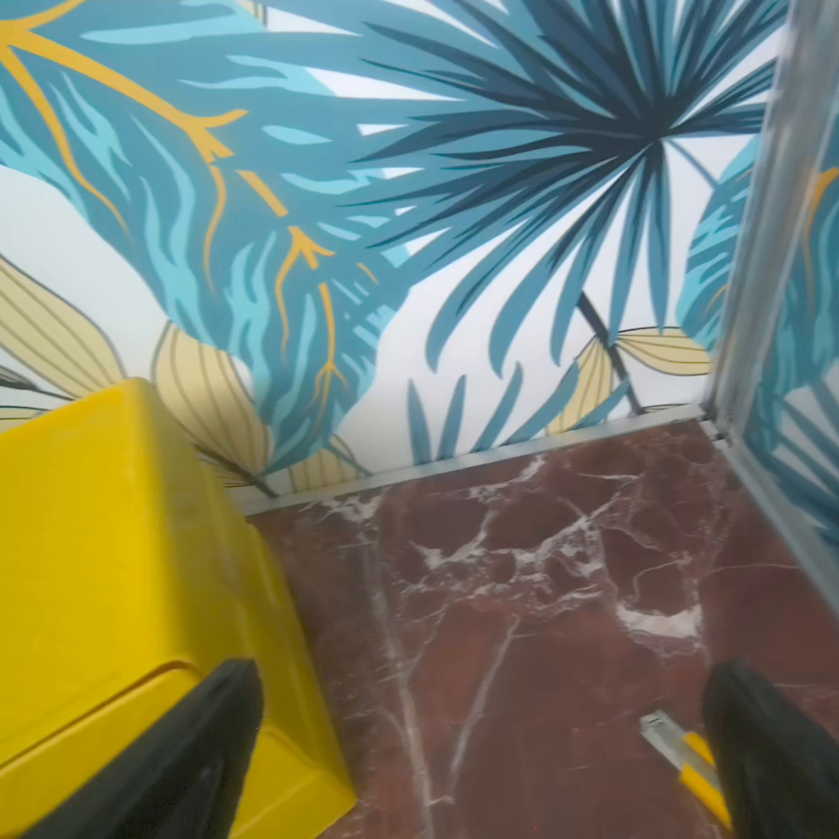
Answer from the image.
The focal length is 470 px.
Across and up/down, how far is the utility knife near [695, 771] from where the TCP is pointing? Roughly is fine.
Move the gripper 13 cm right and 23 cm down.
